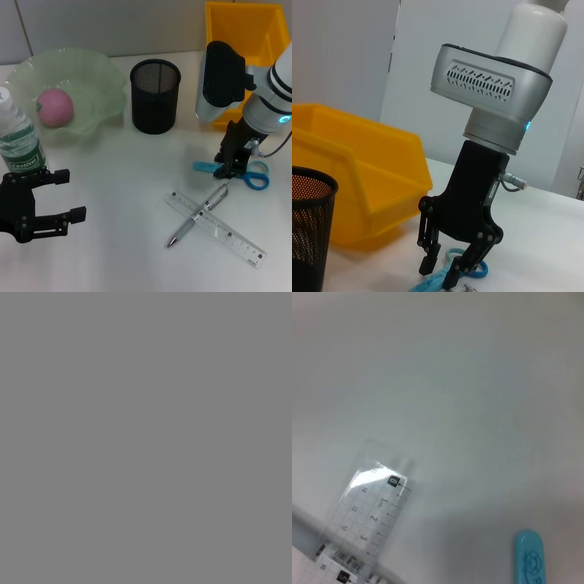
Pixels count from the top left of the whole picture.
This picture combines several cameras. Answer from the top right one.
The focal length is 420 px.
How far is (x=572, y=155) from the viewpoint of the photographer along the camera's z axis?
8.548 feet

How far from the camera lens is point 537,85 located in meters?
0.362

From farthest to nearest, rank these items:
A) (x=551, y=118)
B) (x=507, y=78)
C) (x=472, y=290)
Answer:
(x=551, y=118) → (x=472, y=290) → (x=507, y=78)

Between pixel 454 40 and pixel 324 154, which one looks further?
pixel 454 40

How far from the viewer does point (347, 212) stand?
1.482 ft

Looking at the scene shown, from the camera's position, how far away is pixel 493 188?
400mm

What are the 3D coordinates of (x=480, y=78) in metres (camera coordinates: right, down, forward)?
(0.037, -0.060, 0.373)

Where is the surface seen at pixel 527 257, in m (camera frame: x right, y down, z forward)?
(0.116, 0.144, 0.548)

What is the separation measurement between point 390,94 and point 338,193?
20.10 inches

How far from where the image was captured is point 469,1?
862 mm

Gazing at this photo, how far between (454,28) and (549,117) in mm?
267

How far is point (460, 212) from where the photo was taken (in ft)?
1.332

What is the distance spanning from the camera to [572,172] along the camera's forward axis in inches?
102.59

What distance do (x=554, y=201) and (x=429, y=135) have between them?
302 mm

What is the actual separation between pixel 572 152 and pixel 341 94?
2097mm

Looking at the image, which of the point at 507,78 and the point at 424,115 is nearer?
the point at 507,78

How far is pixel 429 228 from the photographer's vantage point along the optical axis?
426 millimetres
